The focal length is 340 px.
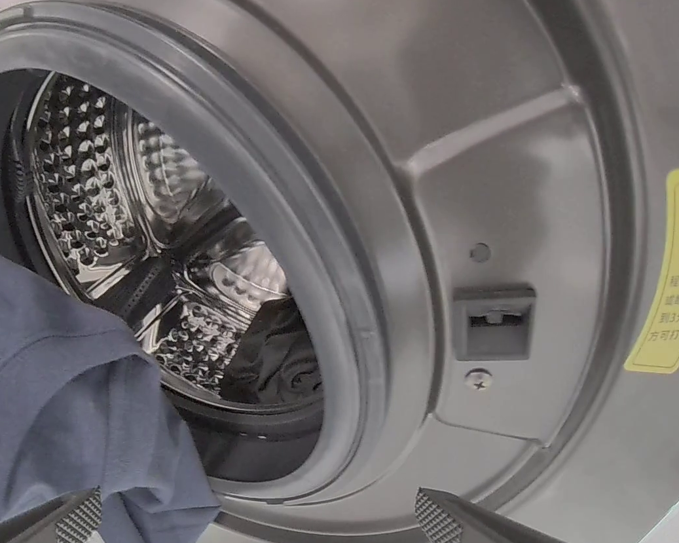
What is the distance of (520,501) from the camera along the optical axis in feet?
0.39

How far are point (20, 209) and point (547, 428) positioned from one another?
358 mm

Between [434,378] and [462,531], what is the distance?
4.7cm

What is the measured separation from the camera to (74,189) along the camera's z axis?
364mm

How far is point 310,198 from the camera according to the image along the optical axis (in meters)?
0.09

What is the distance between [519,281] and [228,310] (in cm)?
50.9

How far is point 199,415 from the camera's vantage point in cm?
27.8

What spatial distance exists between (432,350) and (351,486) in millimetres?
103

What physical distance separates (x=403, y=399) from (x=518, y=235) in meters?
0.07

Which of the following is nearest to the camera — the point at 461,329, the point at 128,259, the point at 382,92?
the point at 382,92

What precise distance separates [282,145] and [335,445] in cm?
12.0

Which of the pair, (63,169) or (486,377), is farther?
(63,169)

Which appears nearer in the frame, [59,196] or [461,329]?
[461,329]

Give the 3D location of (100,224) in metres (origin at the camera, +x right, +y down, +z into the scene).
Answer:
(-0.338, -0.080, 0.414)

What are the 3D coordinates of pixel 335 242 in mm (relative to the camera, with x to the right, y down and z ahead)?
(-1, -8, 91)

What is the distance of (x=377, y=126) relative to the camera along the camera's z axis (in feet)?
0.25

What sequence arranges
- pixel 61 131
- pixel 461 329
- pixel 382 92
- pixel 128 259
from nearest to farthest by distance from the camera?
1. pixel 382 92
2. pixel 461 329
3. pixel 61 131
4. pixel 128 259

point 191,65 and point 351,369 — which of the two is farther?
point 351,369

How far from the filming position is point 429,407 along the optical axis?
0.11m

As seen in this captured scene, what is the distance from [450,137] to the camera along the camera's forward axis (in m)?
0.07

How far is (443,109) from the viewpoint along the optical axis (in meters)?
0.07

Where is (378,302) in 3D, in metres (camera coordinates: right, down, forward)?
(0.011, 0.009, 0.099)

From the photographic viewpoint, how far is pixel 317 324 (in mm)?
106
